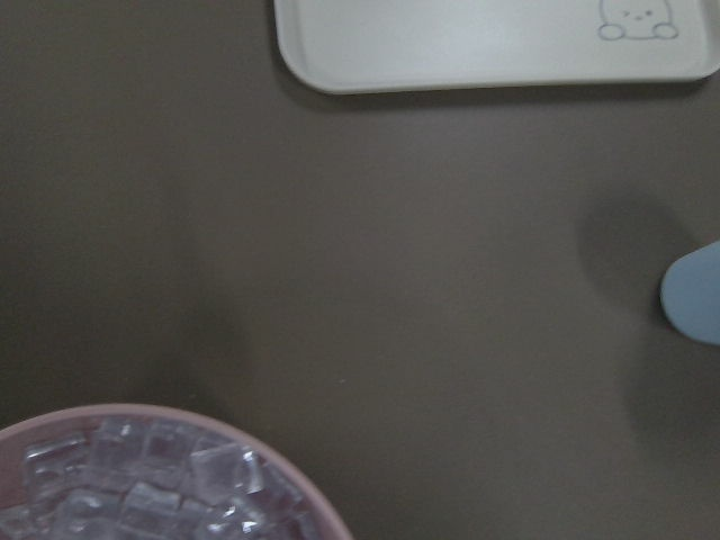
In the actual world, the point at column 659, row 520 is how far from the point at column 542, row 359?
~11.2 cm
I want to know how far the point at column 659, row 520 is from the camera.
~29.7 cm
Depth reading at the point at column 495, row 77?
~32.4 cm
distance camera the point at column 524, row 289
~30.9 cm
